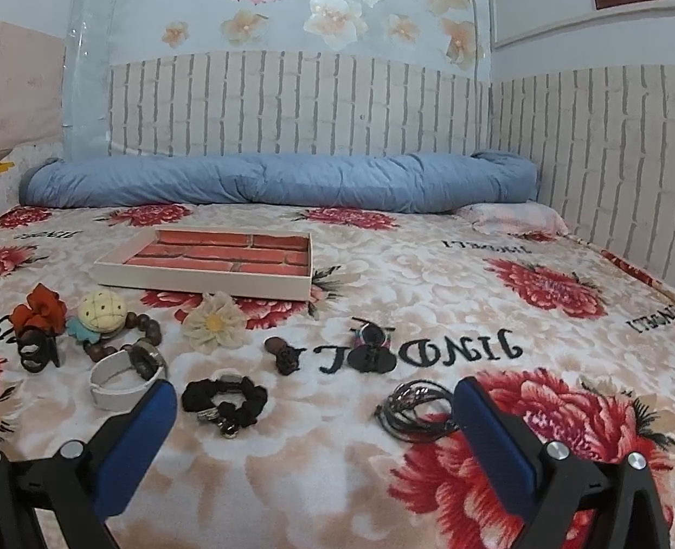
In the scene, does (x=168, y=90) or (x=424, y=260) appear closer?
(x=424, y=260)

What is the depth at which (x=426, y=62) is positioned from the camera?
130.9cm

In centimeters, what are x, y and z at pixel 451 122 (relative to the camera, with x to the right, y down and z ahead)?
(55.9, -72.9, 143.4)

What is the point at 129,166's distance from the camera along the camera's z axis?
0.977 m

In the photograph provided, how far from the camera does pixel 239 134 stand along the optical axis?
133.2 centimetres

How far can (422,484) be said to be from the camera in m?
0.184

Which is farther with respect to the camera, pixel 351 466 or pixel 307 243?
pixel 307 243

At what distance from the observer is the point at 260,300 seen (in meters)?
0.447

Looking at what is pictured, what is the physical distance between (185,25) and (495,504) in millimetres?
1760

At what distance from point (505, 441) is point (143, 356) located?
28.3 centimetres

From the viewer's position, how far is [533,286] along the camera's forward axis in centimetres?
56.7

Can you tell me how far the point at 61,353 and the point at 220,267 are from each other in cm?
30.1

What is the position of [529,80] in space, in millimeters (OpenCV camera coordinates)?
(842, -833, 1085)

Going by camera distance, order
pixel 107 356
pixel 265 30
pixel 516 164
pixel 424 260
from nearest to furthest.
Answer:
pixel 107 356
pixel 424 260
pixel 516 164
pixel 265 30

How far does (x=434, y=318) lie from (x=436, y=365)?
10.4 centimetres

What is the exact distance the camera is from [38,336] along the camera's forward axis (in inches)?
8.98

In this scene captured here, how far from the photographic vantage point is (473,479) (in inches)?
7.27
